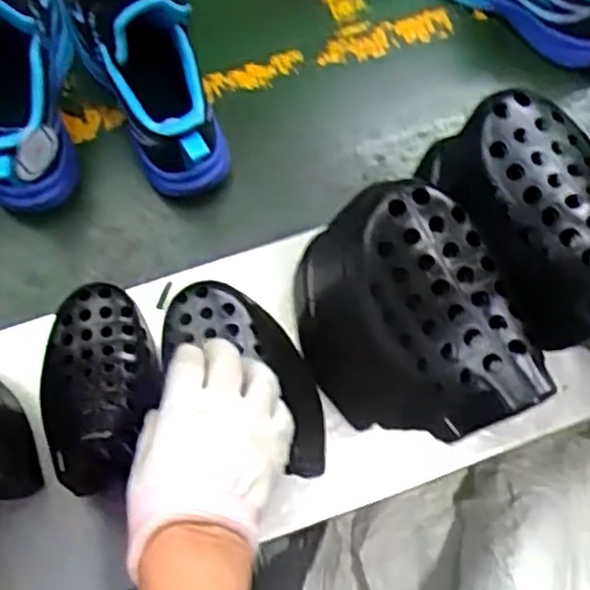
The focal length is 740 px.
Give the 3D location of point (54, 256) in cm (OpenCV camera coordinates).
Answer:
(-22.8, -3.6, 70.3)

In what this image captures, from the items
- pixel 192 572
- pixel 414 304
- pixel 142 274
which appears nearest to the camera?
pixel 192 572

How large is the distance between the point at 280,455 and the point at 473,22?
0.56m

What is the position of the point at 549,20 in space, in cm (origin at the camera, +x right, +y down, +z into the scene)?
(25.0, -27.0, 73.0)

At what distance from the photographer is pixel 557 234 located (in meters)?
0.42

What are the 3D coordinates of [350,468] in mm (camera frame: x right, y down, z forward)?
(46, 143, 614)

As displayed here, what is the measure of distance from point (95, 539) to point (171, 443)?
0.816ft

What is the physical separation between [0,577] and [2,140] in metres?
0.35

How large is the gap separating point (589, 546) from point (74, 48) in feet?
2.45

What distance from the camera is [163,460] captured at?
40.5cm

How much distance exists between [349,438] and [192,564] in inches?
10.69

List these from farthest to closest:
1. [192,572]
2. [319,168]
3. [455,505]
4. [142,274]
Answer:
[455,505] > [319,168] > [142,274] > [192,572]

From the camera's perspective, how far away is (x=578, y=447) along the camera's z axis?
863 millimetres

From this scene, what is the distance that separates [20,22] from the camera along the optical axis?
61.5 cm

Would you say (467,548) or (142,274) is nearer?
(142,274)

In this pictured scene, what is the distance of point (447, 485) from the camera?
0.89 meters

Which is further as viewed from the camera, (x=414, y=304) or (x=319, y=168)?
(x=319, y=168)

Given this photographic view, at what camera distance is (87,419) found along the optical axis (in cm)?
48.9

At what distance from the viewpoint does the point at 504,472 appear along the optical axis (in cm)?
84.3

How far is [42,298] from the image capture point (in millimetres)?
678

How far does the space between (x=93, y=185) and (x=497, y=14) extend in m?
0.45

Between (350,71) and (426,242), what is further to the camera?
(350,71)

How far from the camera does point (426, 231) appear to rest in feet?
1.42
